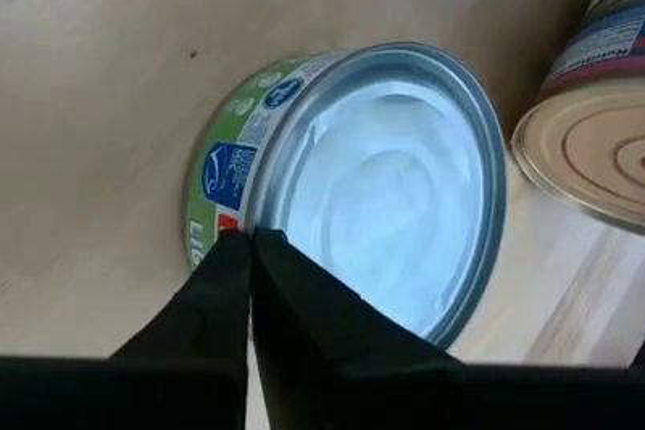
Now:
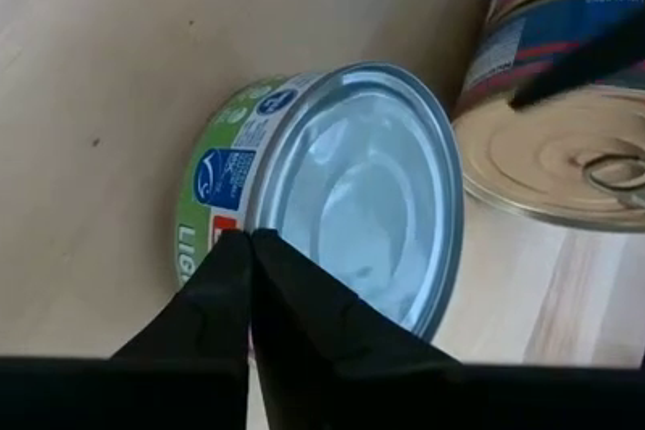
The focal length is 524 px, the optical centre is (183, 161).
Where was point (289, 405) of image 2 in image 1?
on the gripper
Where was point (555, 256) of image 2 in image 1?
[585, 253]
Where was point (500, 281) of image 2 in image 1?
[531, 268]
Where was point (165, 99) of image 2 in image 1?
[268, 22]
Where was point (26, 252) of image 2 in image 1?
[108, 157]
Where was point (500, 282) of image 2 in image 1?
[531, 269]
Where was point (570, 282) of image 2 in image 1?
[590, 281]
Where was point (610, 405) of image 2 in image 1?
on the gripper
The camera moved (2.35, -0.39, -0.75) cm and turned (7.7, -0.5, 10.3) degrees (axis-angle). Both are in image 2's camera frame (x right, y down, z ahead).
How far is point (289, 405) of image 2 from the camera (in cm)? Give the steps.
Same point in image 1: it moves with the camera, so can't triangulate
Depth ≈ 7.0 cm
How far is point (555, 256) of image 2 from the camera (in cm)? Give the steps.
Same point in image 1: (585, 253)
Lens distortion: small
Corrected for the turn = (585, 253) rotated by (-7.7, 0.5, -10.3) degrees = (619, 251)
Disparity in x = 619 - 555 = 64 px
Pixels from centre = 619 - 183 = 436 px
Depth = (focal length · move right - pixels from centre · move ahead) / disparity = (524 · 2.35 - 436 · (-0.75)) / 64 = (1231.4 - (-327)) / 64 = 1558.4 / 64 = 24.4 cm
